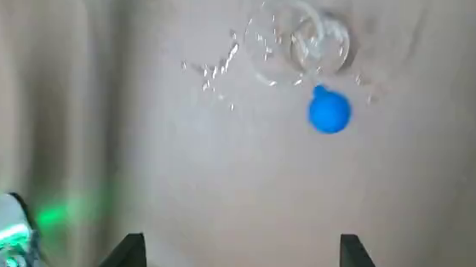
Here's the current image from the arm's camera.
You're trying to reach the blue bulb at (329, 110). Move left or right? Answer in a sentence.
With the gripper as reference, the blue bulb at (329, 110) sits to the right.
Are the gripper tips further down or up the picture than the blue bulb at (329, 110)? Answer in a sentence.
The gripper tips are further down in the picture.
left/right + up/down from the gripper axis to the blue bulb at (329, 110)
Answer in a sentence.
In gripper coordinates, pointing the fingers straight at the blue bulb at (329, 110) calls for a shift of 6 cm to the right and 5 cm up.
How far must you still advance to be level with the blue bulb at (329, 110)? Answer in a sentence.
Projected onto the approach axis, the distance from the fingertips to the blue bulb at (329, 110) comes to 10 cm.
